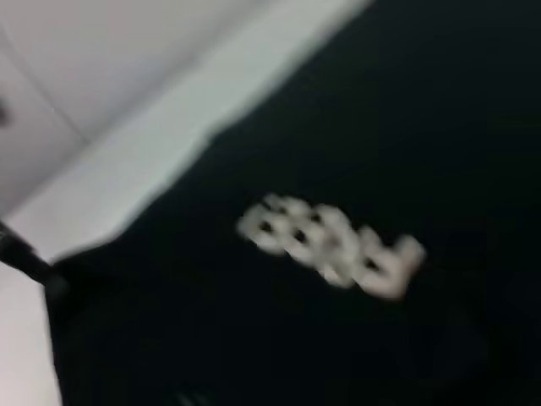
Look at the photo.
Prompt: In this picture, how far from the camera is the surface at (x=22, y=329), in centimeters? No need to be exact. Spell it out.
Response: fifty-four centimetres

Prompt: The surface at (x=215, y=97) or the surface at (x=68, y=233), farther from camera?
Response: the surface at (x=215, y=97)

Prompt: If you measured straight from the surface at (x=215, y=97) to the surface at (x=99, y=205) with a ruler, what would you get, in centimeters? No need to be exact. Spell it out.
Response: twenty-six centimetres

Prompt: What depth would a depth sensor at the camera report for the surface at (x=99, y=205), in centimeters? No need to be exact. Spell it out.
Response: seventy centimetres

